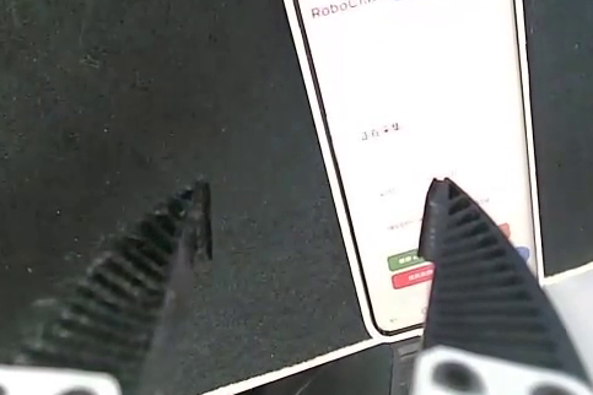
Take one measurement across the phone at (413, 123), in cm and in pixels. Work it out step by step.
Real size ≈ 7.3 cm
Opposite edges: (320, 140), (529, 103)
Apparent size = √((529 - 320)² + (140 - 103)²) = 212 px
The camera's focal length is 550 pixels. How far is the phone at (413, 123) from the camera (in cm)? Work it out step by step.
Distance = focal length × real size / apparent size = 550 × 7.3 / 212 = 18.9 cm
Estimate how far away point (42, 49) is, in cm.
17.9
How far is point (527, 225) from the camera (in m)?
0.212
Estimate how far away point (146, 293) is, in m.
0.098
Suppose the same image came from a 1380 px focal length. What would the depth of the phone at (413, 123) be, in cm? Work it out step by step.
Distance = focal length × real size / apparent size = 1380 × 7.3 / 212 = 47.5 cm
